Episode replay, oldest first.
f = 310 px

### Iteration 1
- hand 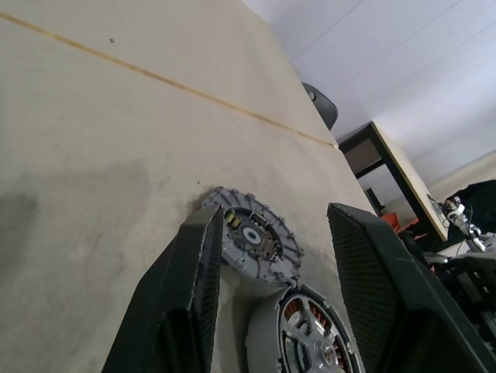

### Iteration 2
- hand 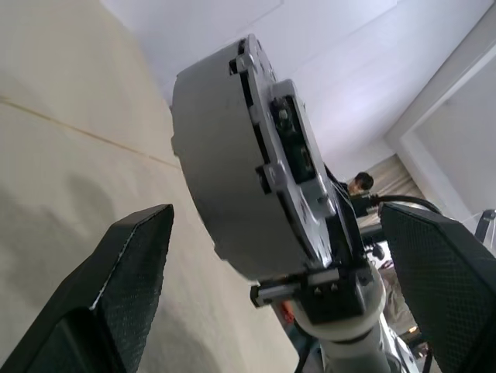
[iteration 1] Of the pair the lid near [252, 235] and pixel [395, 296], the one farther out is the lid near [252, 235].
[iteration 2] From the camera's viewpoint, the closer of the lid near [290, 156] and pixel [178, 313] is the lid near [290, 156].
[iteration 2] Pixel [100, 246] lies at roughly 6.8 cm from the camera.
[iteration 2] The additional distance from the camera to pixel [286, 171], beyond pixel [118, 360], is 2.7 cm.
